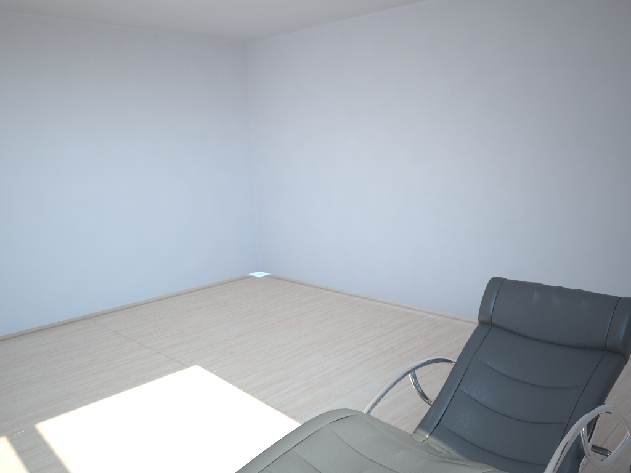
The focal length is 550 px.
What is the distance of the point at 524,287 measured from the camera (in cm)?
287

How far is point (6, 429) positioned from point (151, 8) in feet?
11.8

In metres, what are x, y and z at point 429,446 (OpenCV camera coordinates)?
(0.43, 0.79, 2.05)

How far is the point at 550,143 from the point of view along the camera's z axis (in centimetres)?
437

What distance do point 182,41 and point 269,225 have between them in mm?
2375

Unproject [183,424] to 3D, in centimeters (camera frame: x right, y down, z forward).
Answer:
(-83, 118, 343)

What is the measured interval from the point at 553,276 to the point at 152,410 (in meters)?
3.28

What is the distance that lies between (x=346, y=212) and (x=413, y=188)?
94cm

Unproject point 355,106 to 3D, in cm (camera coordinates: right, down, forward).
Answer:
(42, -136, 569)

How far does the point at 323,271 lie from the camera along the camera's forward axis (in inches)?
251

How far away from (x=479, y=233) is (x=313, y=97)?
2.43 meters

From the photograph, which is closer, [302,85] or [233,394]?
[233,394]

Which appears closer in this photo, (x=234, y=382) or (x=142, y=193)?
(x=234, y=382)

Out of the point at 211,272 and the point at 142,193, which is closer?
the point at 142,193

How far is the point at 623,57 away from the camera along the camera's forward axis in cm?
392

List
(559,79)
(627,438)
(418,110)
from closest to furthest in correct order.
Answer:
1. (627,438)
2. (559,79)
3. (418,110)

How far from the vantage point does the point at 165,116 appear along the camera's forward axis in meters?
6.03

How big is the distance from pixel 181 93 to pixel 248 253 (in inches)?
84.4

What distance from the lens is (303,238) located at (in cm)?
654

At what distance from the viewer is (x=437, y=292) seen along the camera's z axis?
533 cm

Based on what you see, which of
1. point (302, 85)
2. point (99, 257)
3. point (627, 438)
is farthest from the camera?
point (302, 85)

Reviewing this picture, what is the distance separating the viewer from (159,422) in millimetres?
3461

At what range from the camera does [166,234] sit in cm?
618
